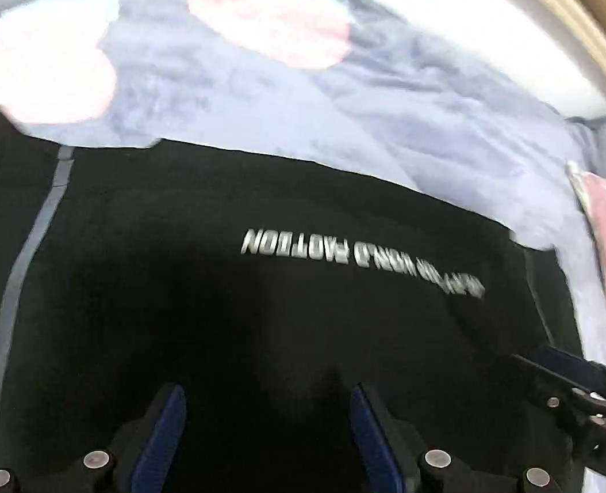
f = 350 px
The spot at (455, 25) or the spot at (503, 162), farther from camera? the spot at (455, 25)
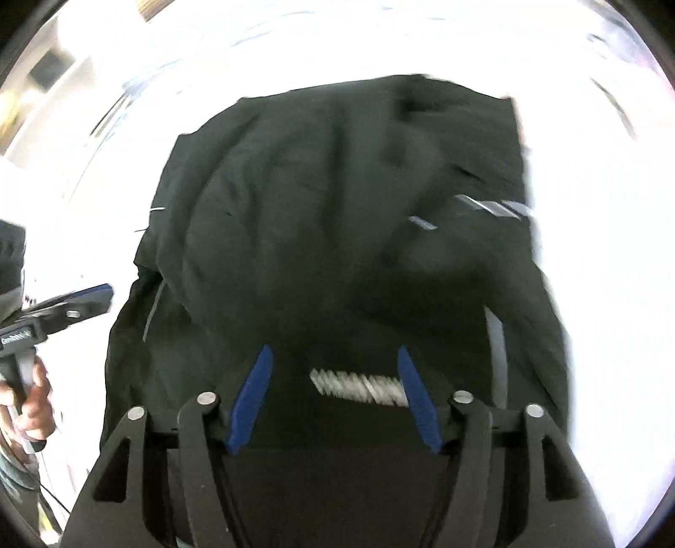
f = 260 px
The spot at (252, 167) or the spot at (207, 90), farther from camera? the spot at (207, 90)
